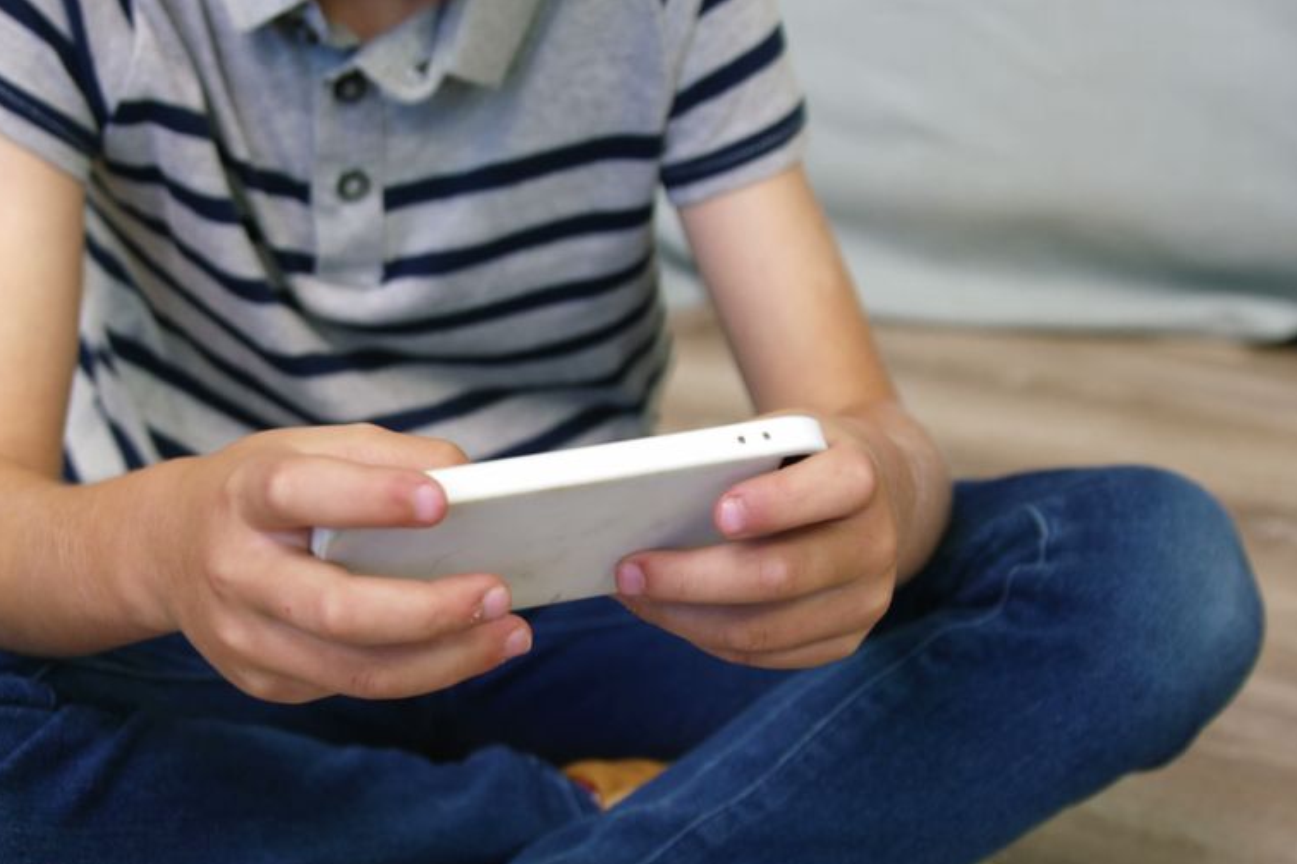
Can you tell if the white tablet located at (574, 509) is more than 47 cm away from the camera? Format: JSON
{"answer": true}
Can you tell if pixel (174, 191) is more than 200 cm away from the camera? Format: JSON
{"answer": false}
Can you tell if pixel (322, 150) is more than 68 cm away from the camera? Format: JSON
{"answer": true}
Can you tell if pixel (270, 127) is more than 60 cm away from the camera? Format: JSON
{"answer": true}
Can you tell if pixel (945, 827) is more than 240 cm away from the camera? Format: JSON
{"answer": false}
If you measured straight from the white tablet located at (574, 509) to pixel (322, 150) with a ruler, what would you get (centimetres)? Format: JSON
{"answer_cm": 30.9}
